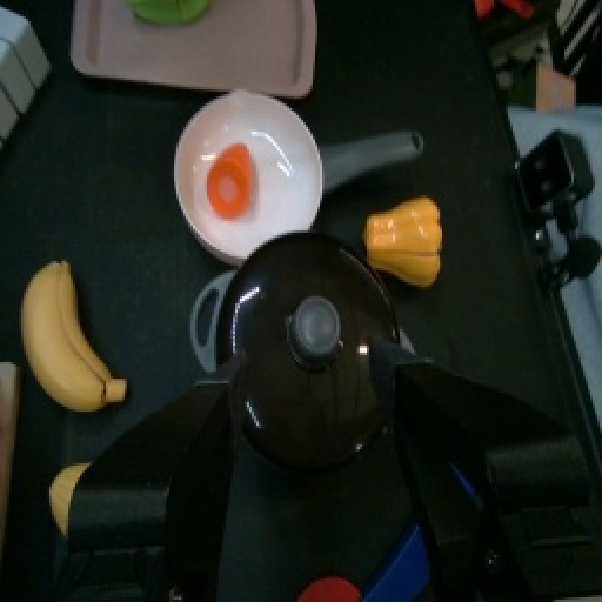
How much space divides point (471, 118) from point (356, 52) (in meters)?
0.133

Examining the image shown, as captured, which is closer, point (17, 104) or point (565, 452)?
point (565, 452)

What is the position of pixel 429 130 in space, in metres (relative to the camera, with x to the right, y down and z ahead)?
(0.130, -0.133, 0.376)

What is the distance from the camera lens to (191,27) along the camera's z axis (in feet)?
1.179

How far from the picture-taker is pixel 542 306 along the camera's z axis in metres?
0.339

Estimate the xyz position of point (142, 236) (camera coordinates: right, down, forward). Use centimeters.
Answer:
(-12.9, -4.1, 29.7)

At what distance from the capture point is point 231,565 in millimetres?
248

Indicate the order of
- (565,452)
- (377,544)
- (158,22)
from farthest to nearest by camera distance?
(158,22), (377,544), (565,452)

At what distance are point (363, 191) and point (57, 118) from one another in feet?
0.890

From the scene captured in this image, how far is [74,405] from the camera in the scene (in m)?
0.237

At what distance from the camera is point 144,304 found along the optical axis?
28.2 cm

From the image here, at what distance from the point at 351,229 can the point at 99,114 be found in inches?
9.25

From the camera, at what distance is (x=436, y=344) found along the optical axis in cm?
31.2

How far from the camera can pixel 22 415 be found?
0.816 feet

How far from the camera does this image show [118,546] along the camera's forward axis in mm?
68

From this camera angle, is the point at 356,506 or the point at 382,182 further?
the point at 382,182

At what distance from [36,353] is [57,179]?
0.401 ft

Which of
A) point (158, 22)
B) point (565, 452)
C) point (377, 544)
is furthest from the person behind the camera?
point (158, 22)

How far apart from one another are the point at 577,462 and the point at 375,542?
220 millimetres

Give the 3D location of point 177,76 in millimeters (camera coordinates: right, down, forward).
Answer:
(-117, -160, 343)

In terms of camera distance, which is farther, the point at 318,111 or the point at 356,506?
the point at 318,111

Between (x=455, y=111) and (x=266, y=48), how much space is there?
0.664 feet

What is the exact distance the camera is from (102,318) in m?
0.274
